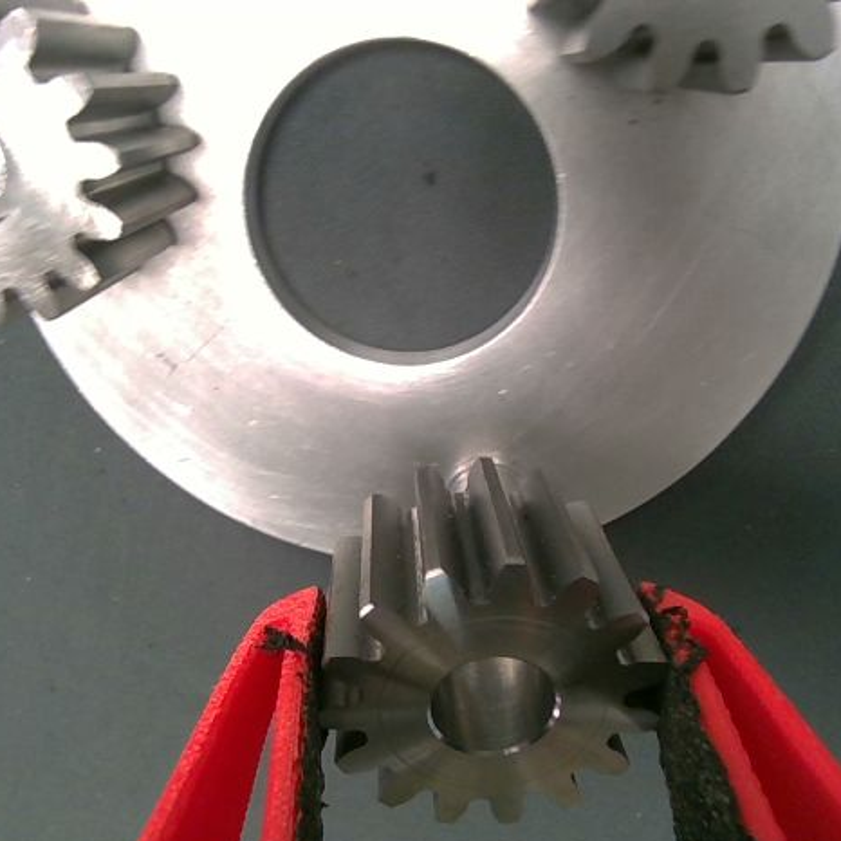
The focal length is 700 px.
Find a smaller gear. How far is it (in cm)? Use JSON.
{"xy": [493, 657], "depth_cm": 8.1}
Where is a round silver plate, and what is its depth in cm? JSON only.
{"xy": [706, 203], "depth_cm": 11.3}
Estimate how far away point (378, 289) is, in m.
0.128
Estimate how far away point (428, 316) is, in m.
0.130
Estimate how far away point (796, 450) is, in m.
0.138
